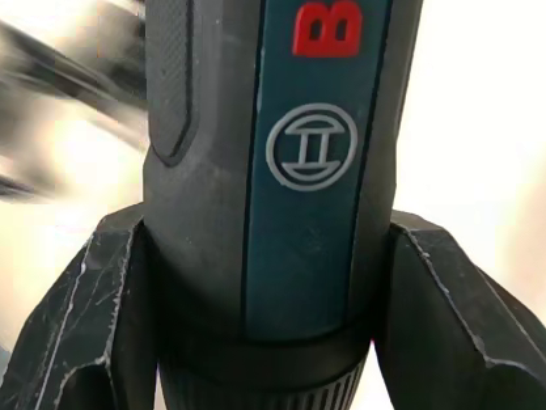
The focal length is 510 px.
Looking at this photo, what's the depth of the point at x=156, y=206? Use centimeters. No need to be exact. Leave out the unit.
7
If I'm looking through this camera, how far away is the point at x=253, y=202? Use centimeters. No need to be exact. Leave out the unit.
6
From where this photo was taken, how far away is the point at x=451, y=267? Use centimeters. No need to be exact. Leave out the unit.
7
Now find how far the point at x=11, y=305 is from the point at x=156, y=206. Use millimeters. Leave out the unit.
317
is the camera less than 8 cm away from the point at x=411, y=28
Yes
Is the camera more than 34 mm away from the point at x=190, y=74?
Yes
